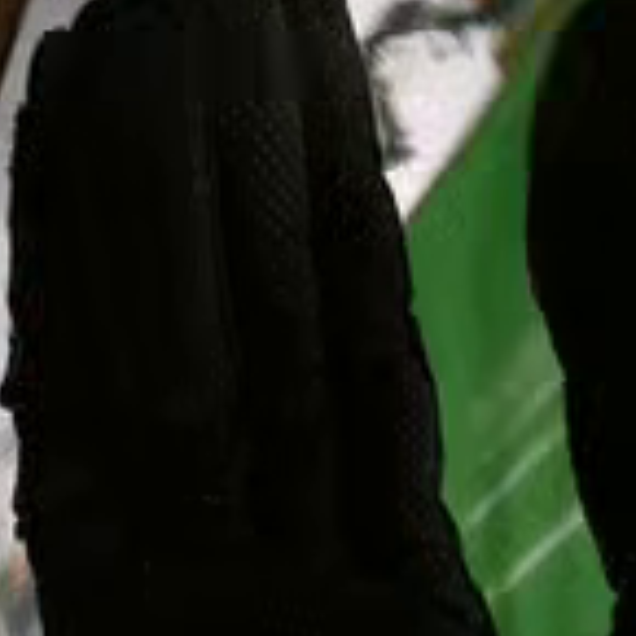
> How far is the spot at pixel (x=510, y=550) located from the spot at pixel (x=484, y=221)? In m, please. Leave out the unit.
0.49
> Measure how far the spot at pixel (x=572, y=625) and the spot at pixel (x=515, y=164) are from each other. In m, please. Leave out the unit.
0.67
> What's the camera's distance to the spot at pixel (x=546, y=506)? In m, please. Leave out the unit.
1.34
> If I'm looking through this camera, how far away is the spot at pixel (x=519, y=471)? In m, please. Leave out the unit.
1.36
> For this image, determine the depth of the spot at pixel (x=471, y=383). In m, please. Leave out the unit.
1.39
